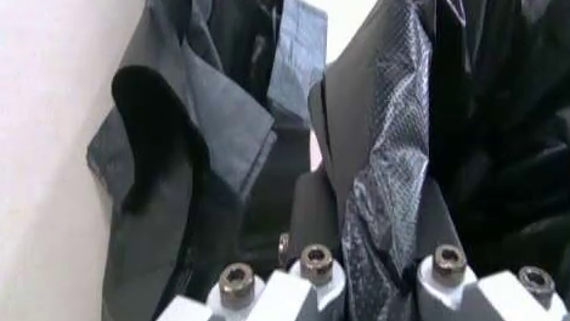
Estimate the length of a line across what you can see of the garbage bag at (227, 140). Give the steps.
Real size ≈ 19.2 cm
Edges: (105, 119), (308, 155)
Size in pixels = √((308 - 105)² + (155 - 119)²) = 206 px
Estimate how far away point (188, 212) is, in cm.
32.5
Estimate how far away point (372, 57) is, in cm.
12.2
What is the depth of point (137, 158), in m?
0.33
